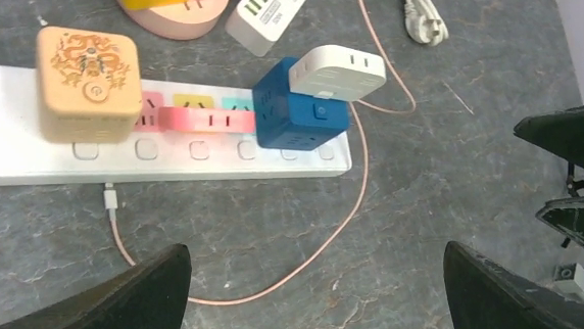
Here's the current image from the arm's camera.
Prompt: I'm about to grab the white plug at (339, 74). How wide is it? Answer in a sentence.
Response: I'd put it at 7.0 cm.

Prompt: If I'm looking through this camera, how far away is the pink plug at (191, 120)? Tell me briefly.
Response: Depth: 30.5 cm.

Prompt: Work out whether the blue cube or the tan cube plug at (89, 79) is the more distant one. Answer in a sentence.
Response: The blue cube is further.

